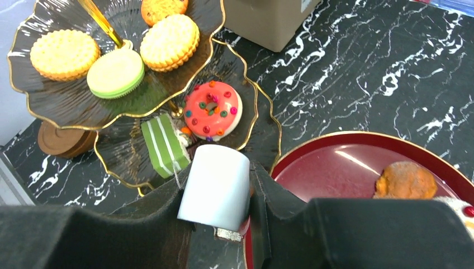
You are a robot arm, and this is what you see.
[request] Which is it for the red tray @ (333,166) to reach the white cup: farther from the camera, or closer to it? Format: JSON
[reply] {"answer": "closer"}
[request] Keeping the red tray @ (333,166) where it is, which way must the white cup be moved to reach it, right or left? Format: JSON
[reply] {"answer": "right"}
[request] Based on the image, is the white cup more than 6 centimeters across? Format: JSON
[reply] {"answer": false}
